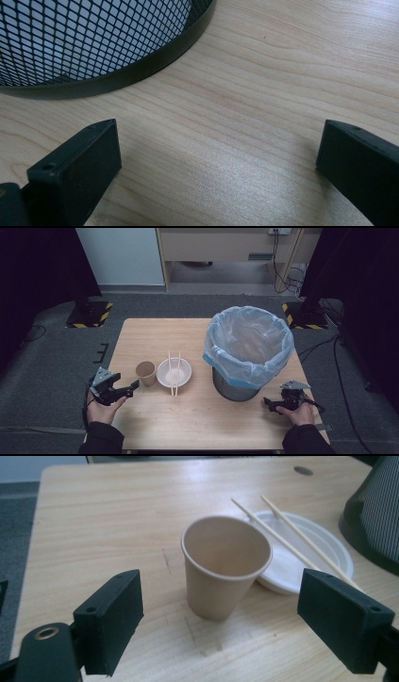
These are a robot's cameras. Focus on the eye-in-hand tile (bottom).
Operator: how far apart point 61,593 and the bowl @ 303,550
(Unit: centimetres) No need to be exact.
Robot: 29 cm
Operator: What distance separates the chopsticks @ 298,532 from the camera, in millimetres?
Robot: 244 mm
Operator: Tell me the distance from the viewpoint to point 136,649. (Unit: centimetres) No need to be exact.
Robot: 19 cm
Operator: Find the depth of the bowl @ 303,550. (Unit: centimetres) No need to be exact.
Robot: 27 cm
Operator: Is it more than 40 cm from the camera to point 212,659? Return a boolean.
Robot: false
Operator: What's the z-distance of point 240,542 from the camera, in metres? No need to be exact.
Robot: 0.20 m
